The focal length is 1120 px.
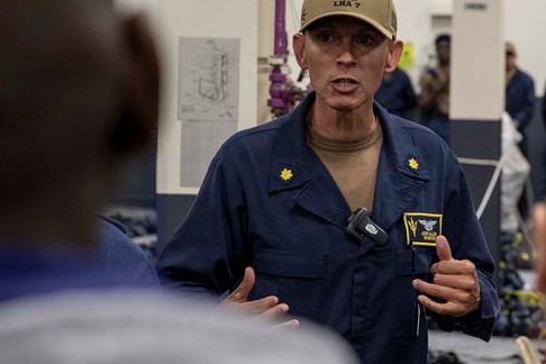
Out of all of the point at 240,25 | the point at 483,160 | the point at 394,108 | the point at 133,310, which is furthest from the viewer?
the point at 394,108

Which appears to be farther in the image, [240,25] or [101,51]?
[240,25]

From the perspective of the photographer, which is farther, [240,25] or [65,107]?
[240,25]

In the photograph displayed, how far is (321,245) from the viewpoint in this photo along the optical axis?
2754mm

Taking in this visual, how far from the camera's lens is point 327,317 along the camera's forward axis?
276 centimetres

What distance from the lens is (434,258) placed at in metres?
2.86

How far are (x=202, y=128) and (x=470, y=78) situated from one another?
278 centimetres

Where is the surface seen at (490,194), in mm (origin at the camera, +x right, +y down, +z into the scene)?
(1345, 82, 6891)

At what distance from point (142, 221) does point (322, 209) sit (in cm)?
690

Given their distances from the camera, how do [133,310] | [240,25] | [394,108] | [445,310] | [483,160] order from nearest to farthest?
[133,310] < [445,310] < [240,25] < [483,160] < [394,108]

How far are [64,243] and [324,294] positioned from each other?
213 cm

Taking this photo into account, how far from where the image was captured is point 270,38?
4.75 metres

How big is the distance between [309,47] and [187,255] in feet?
2.09

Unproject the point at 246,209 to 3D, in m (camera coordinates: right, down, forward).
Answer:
(-0.06, 0.07, 2.78)

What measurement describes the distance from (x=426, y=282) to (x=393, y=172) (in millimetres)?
339

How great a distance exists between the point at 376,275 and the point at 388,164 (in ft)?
0.95

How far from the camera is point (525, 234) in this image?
28.3ft

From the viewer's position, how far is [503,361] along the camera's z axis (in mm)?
6409

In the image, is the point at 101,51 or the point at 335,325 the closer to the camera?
the point at 101,51

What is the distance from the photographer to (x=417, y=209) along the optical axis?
281 centimetres

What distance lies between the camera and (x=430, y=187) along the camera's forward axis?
2851 millimetres

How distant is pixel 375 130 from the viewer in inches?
115

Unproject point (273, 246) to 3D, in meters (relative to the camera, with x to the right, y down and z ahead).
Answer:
(0.00, 0.16, 2.76)
